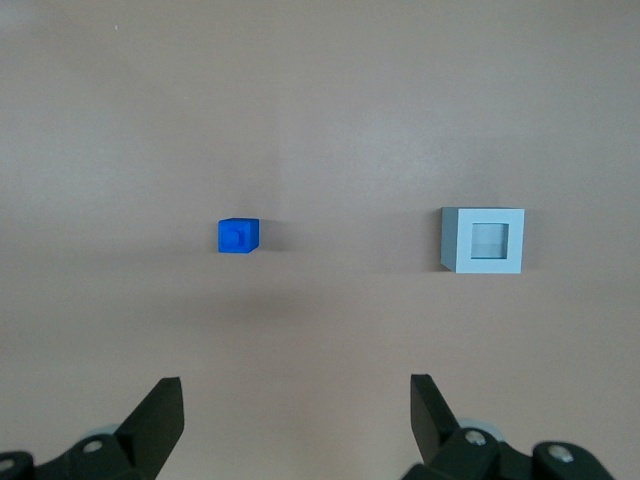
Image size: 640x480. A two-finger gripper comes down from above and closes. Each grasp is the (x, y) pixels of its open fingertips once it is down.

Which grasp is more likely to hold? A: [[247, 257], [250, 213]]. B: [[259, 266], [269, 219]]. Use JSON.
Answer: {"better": "A", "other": "slips"}

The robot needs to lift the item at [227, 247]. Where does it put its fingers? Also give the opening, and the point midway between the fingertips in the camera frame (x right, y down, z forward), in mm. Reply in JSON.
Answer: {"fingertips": [[237, 263], [240, 206]], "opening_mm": 85, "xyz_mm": [-126, -8, 571]}

